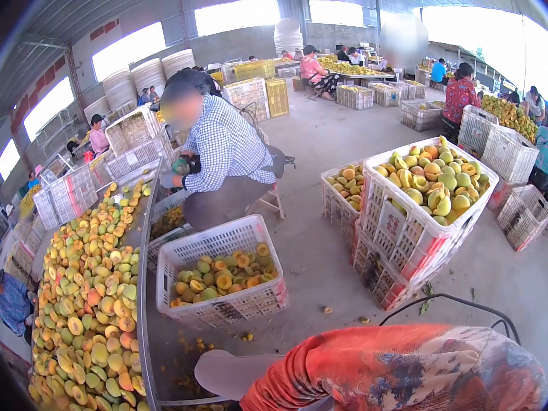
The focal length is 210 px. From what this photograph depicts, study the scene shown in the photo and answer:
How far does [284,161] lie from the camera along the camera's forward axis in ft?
3.725

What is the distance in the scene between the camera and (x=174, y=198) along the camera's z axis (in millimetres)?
1280

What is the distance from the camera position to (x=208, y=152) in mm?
830

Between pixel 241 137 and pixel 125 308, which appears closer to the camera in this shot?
pixel 125 308

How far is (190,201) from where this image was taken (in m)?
0.915

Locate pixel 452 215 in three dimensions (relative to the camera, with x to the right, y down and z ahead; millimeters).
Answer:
(499, 26, 432)

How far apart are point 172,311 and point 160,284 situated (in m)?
0.131

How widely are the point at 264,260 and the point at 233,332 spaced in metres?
0.378

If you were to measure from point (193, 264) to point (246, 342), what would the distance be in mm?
474

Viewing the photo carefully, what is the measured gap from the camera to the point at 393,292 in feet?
2.188

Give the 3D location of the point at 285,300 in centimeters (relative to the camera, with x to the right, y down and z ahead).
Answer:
(4.9, 42.0, 86.6)

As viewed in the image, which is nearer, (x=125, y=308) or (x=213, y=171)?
(x=125, y=308)

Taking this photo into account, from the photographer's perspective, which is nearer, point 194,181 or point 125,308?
point 125,308

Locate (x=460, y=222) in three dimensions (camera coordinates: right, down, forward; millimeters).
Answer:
(487, 42, 390)

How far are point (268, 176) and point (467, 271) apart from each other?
3.974 ft

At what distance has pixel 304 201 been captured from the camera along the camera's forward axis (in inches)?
56.23

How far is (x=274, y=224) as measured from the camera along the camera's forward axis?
127.9cm

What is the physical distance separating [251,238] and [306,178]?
798 millimetres

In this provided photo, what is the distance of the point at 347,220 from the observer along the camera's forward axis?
0.929 metres

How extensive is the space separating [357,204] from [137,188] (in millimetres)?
1224

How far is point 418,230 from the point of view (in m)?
0.470
